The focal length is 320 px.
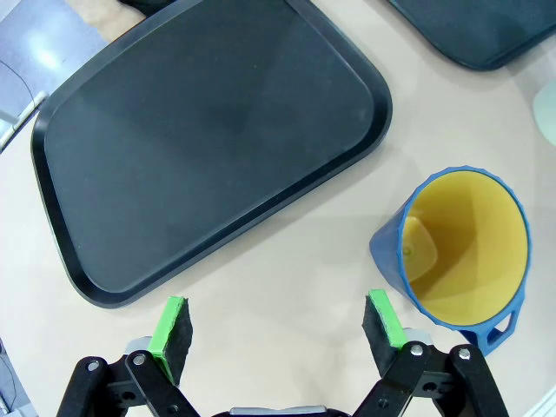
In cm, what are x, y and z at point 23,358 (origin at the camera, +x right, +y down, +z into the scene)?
(-32.0, 18.1, 27.1)

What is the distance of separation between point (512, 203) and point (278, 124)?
19.4 centimetres

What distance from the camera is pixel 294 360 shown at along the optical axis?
243mm

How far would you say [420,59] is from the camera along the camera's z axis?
263 mm

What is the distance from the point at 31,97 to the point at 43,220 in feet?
5.834

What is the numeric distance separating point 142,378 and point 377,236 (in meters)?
0.184

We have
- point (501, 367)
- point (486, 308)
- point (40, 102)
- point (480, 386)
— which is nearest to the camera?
point (480, 386)

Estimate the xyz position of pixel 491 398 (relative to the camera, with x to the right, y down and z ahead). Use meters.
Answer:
(0.061, 0.053, 0.064)

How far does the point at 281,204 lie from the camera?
0.244 m

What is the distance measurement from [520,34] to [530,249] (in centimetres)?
31.5

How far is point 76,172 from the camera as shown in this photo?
28.3cm

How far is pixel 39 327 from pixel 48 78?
5.947 feet

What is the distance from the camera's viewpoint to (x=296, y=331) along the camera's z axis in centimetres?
24.6

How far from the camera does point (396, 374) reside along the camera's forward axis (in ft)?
0.267

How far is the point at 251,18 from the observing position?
0.284 metres

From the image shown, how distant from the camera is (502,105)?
0.816 feet

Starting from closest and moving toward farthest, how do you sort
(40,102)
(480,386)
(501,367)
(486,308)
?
(480,386)
(486,308)
(501,367)
(40,102)

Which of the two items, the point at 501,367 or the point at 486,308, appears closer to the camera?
the point at 486,308

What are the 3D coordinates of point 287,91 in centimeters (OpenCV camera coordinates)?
(1.0, -11.0, 26.9)

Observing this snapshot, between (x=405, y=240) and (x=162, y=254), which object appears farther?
(x=162, y=254)

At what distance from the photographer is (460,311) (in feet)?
0.486

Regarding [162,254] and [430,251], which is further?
[162,254]

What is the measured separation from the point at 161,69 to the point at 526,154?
1.259 ft
